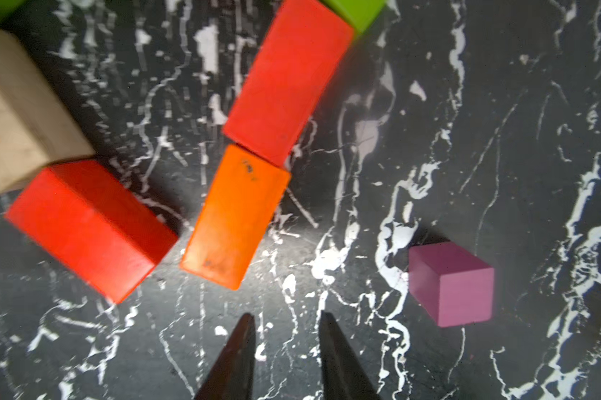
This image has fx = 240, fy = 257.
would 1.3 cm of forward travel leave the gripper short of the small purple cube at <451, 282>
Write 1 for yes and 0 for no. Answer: 1
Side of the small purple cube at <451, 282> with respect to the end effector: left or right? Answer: right
